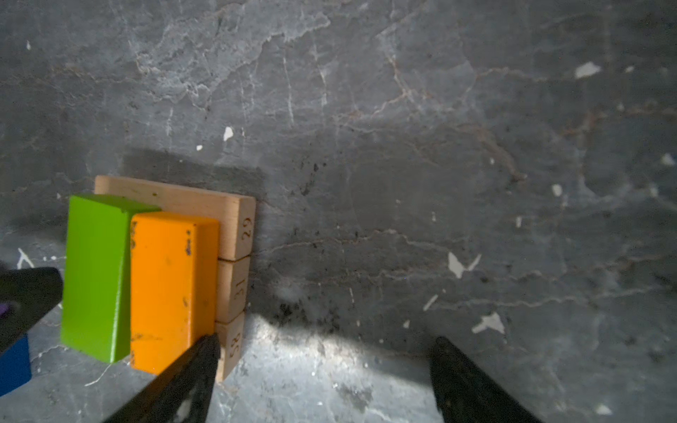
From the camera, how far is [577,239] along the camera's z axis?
0.084 metres

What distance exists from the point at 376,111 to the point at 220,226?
0.077 m

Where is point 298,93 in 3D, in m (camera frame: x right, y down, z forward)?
(-0.011, -0.047, 0.102)

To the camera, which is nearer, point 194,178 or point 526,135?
point 526,135

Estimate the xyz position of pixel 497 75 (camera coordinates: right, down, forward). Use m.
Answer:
(0.063, -0.046, 0.086)

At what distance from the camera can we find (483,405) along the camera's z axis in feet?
0.215

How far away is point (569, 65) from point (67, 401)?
29.3 cm

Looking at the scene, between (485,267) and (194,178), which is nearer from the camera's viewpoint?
(485,267)

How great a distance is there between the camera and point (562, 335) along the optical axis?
87 mm

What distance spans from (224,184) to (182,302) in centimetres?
5.0

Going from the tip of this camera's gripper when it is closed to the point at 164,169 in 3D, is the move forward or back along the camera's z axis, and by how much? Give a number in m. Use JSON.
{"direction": "forward", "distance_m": 0.024}

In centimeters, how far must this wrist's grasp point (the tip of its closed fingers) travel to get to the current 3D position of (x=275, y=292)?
3.1

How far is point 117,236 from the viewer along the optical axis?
0.091 metres

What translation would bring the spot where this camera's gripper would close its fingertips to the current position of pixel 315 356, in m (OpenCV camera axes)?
(-0.003, 0.012, 0.013)

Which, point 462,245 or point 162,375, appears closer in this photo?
point 162,375

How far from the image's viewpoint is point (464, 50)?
0.288 feet

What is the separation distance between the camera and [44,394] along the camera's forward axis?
148 millimetres

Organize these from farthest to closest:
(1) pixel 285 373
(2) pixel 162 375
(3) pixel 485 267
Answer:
(1) pixel 285 373, (3) pixel 485 267, (2) pixel 162 375

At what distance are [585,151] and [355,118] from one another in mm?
81

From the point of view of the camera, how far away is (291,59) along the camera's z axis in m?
0.101

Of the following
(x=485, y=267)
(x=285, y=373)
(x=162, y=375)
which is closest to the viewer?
(x=162, y=375)

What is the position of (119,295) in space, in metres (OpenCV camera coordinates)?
(-0.081, 0.031, 0.093)

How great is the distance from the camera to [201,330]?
9.4 cm

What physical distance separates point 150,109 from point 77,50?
55 millimetres

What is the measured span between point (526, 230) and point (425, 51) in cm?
7.3

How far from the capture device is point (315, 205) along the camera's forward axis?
4.06 inches

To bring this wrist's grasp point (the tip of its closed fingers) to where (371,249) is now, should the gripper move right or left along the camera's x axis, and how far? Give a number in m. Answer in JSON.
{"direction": "right", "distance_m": 0.021}
